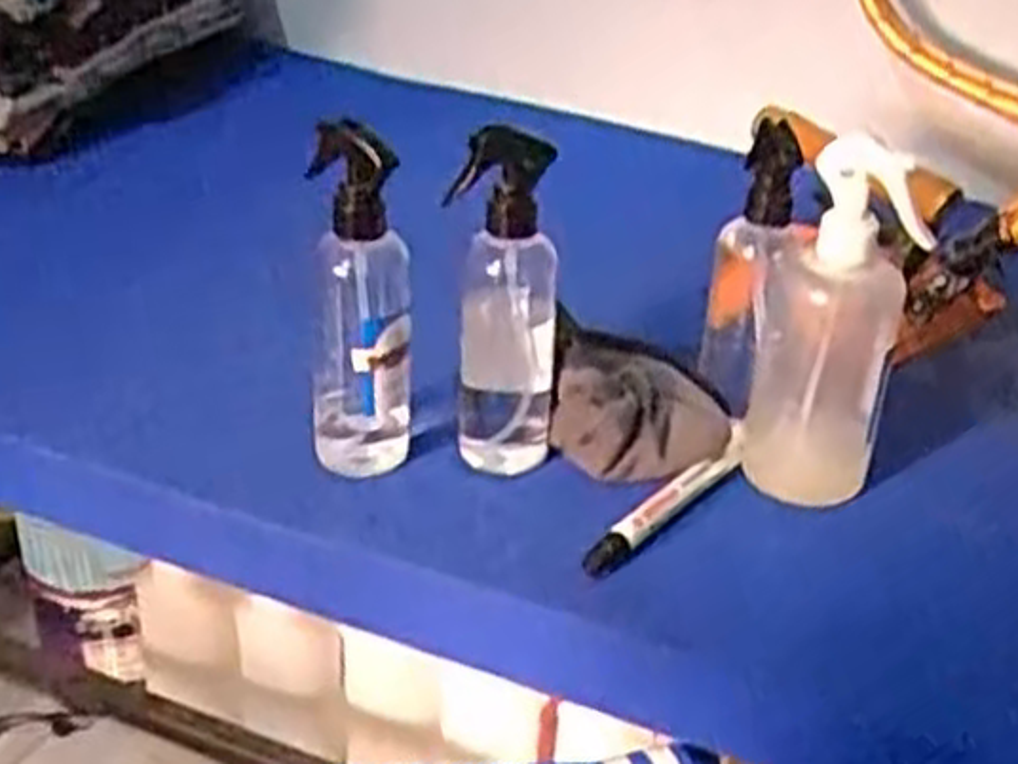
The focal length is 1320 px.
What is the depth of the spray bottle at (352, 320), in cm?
70.0
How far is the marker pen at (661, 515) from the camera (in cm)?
70.9
